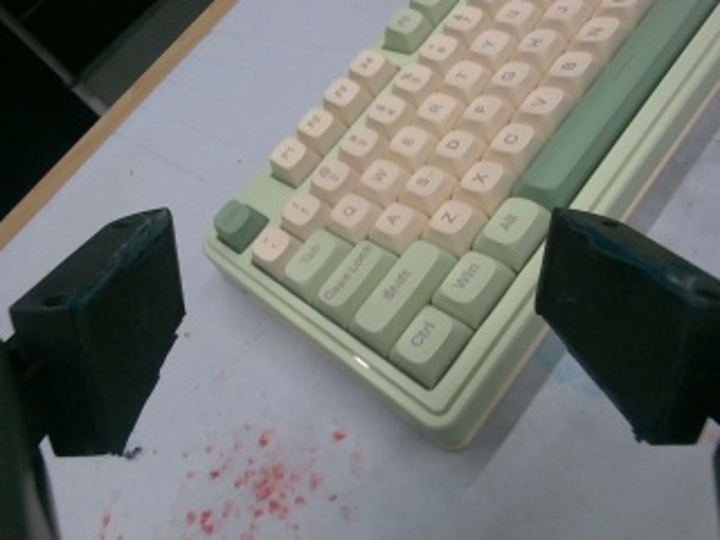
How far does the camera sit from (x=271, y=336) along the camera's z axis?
214mm

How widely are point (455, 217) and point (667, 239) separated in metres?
0.07

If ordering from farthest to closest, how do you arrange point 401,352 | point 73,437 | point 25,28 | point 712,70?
point 25,28 > point 712,70 > point 401,352 > point 73,437

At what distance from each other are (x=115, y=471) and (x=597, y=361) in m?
0.21

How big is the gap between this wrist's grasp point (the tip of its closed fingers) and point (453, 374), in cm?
6.2

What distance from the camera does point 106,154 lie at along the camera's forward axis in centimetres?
37.8

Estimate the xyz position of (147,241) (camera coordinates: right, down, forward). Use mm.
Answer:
(-39, -5, 88)

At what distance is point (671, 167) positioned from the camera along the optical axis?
7.07 inches

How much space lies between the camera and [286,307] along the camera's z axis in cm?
18.6

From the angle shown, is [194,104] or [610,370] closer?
[610,370]

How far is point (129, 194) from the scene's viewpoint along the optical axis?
1.086 ft

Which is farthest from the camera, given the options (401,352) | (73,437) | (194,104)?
(194,104)

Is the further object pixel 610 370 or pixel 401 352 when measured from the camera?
pixel 401 352

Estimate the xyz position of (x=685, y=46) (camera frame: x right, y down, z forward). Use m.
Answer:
(0.117, -0.081, 0.181)

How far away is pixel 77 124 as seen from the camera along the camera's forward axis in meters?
1.49

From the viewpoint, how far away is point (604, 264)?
8.6 centimetres

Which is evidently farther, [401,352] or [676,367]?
[401,352]

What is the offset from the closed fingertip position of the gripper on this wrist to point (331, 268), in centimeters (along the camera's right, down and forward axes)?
(-1.0, 0.4, 7.5)

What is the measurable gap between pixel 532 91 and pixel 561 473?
137mm

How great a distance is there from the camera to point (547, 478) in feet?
0.47

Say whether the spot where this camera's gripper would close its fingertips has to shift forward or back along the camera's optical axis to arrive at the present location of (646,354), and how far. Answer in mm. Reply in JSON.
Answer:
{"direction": "back", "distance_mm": 29}

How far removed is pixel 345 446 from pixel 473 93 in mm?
147

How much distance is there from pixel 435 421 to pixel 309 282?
67mm

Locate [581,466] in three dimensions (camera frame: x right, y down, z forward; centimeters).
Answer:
(6.3, 5.7, 14.3)

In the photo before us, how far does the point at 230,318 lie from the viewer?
230 mm

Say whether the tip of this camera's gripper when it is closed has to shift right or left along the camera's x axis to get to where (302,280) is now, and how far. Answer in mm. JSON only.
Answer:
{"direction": "left", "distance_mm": 21}

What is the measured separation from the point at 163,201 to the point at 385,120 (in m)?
0.17
